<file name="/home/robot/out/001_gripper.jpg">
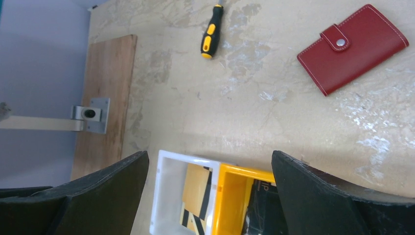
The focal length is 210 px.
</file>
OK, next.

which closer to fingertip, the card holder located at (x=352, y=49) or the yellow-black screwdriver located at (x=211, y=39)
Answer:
card holder
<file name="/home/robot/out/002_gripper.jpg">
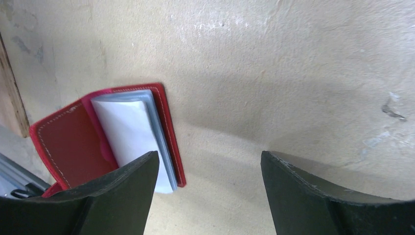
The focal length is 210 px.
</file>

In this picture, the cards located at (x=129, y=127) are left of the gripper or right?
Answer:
left
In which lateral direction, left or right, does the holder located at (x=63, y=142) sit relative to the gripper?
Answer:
left
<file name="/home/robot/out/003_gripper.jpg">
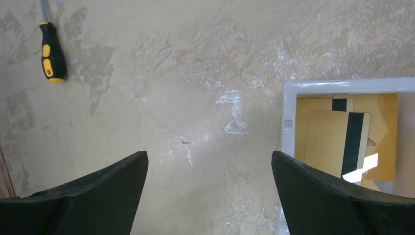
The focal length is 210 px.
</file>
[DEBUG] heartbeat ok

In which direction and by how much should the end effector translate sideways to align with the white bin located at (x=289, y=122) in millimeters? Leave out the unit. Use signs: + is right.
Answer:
+66
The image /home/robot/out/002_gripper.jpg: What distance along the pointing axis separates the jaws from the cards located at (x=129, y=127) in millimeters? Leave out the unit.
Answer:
37
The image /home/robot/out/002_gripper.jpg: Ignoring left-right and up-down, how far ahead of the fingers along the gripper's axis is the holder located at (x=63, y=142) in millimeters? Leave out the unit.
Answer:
17
